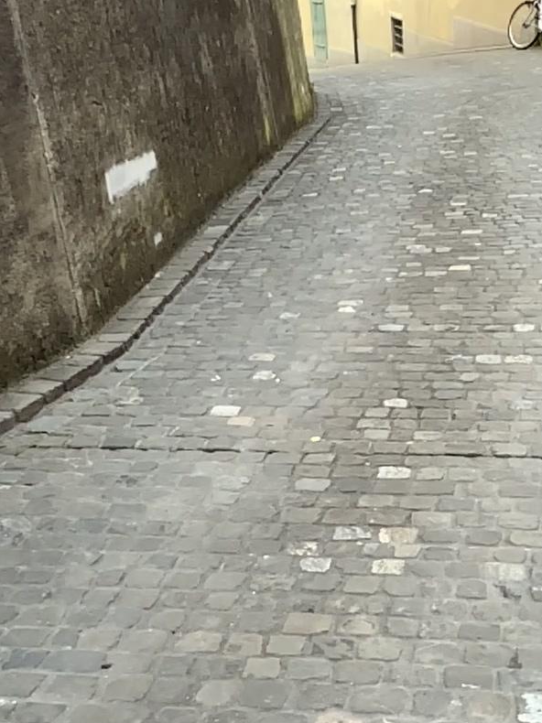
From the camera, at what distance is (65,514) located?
3.81m

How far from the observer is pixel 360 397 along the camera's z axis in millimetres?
4547

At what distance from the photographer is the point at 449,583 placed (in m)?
3.28

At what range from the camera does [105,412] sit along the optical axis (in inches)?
181

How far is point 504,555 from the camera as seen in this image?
3.40m

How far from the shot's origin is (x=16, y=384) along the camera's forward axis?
4890 millimetres

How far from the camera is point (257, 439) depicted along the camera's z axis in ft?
14.0

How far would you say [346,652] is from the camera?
9.84 ft
